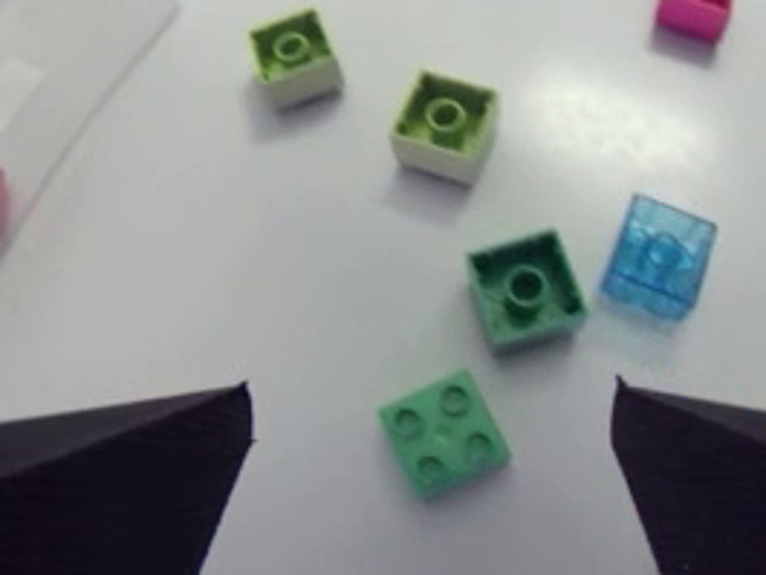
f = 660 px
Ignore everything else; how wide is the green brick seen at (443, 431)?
0.032 metres
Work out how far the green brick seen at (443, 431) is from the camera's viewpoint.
0.193 metres
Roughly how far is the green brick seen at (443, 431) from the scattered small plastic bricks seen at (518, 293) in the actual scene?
0.054 metres
